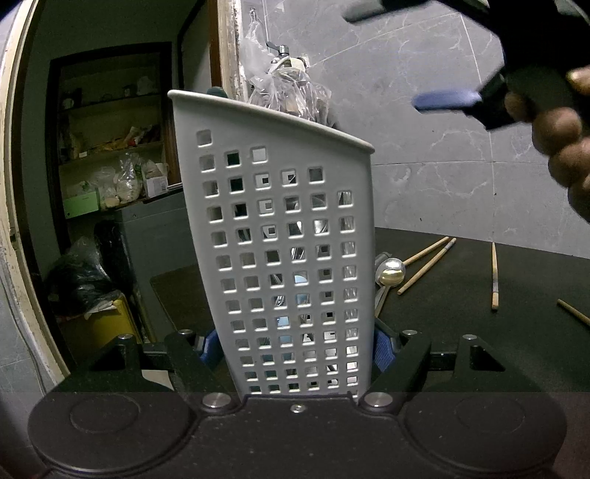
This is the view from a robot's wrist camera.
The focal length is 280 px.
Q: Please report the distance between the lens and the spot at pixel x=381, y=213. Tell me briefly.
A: Roughly 61.9 cm.
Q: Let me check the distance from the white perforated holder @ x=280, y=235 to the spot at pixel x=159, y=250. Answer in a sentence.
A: It's about 104.4 cm.
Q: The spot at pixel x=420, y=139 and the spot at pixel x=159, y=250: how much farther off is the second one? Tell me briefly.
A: Close to 52.1 cm.
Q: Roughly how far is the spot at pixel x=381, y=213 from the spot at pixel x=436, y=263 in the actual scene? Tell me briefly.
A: 28.0 cm
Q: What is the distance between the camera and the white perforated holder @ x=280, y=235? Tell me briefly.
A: About 10.0 cm from the camera.
